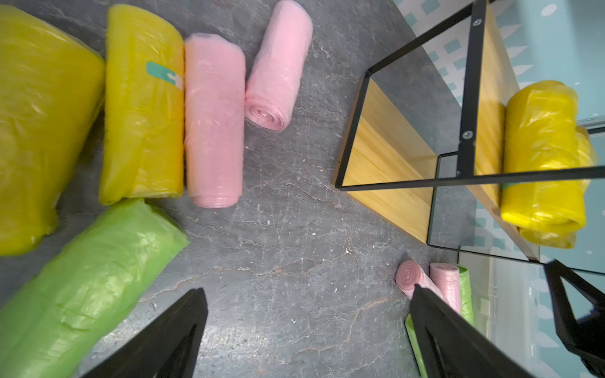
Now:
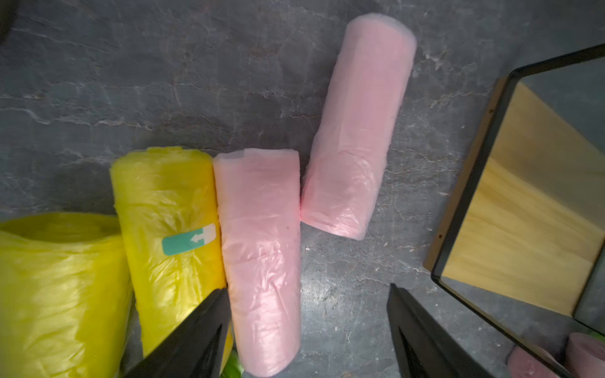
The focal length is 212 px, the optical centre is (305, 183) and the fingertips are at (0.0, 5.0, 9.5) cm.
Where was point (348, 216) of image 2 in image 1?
[278, 98]
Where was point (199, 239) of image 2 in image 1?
[172, 78]
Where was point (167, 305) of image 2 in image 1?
[139, 113]
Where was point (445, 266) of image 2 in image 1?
[343, 180]
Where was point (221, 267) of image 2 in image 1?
[183, 113]
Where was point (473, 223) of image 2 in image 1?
[356, 156]
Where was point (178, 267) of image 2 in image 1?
[153, 88]
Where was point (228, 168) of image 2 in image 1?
[198, 41]
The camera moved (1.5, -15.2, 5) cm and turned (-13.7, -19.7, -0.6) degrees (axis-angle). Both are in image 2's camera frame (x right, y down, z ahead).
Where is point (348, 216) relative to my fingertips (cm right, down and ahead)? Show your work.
In image 1: (278, 98)
Lens distortion: small
With the camera's turn undone = (278, 98) rotated by (13.7, 19.7, 0.6) degrees = (355, 29)
Shift in y = 29 - 216 = -187 px
Pixels from centre = 29 - 183 = -154 px
Depth = (focal length * move down - pixels from centre * move ahead) / shift = (212 * (-15.2) - (-154) * 5) / (-187) = (-3222.4 - (-770)) / (-187) = -2452.4 / (-187) = 13.1 cm
Right of the camera = (x - centre x) * depth / focal length = (348 - 305) * 13.1 / 212 = 2.7 cm
Down from the camera = (y - centre y) * depth / focal length = (216 - 183) * 13.1 / 212 = 2.0 cm
Offset = (right, down, depth) - fingertips = (2.7, 2.0, 13.1) - (0.0, 5.0, 9.5) = (2.7, -3.0, 3.6) cm
If I closed now, would that point be between the fingertips? no
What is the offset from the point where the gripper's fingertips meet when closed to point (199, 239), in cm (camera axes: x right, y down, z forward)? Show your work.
In image 1: (172, 78)
Lens distortion: small
With the camera's turn undone = (172, 78) rotated by (13.7, 19.7, 0.6) degrees = (248, 26)
Shift in y = 26 - 239 = -213 px
Pixels from centre = 26 - 183 = -157 px
Depth = (focal length * move down - pixels from centre * move ahead) / shift = (212 * (-15.2) - (-157) * 5) / (-213) = (-3222.4 - (-785)) / (-213) = -2437.4 / (-213) = 11.4 cm
Right of the camera: about -5.7 cm
Down from the camera: about 2.8 cm
Offset = (right, down, depth) - fingertips = (-5.7, 2.8, 11.4) - (0.0, 5.0, 9.5) = (-5.7, -2.2, 1.9) cm
If I closed now, would that point be between the fingertips? no
